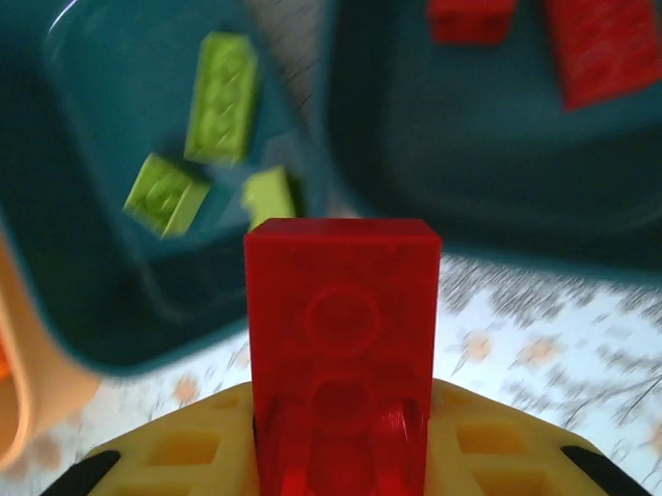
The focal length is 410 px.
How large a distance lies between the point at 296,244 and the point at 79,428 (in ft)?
1.037

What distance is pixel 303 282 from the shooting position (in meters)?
0.065

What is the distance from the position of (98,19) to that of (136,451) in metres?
0.281

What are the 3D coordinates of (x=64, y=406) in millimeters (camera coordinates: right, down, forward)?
(-159, 95, 241)

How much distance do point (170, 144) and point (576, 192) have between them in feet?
0.723

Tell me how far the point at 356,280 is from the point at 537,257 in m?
0.093

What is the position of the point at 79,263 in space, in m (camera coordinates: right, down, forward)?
(-0.143, 0.009, 0.230)

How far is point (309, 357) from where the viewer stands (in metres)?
0.068

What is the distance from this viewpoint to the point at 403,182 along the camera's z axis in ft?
0.670

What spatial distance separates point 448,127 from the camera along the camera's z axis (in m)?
0.196

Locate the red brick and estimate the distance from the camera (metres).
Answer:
(341,341), 0.068 metres

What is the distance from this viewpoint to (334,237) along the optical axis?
64 millimetres

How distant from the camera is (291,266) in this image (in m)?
0.065

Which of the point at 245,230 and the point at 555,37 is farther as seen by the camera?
the point at 245,230

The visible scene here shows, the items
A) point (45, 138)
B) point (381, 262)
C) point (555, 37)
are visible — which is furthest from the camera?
point (45, 138)

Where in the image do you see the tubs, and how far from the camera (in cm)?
(133, 301), 24.6 cm

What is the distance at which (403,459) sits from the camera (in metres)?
0.067

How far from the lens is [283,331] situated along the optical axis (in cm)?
6.7

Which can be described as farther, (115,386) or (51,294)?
(115,386)
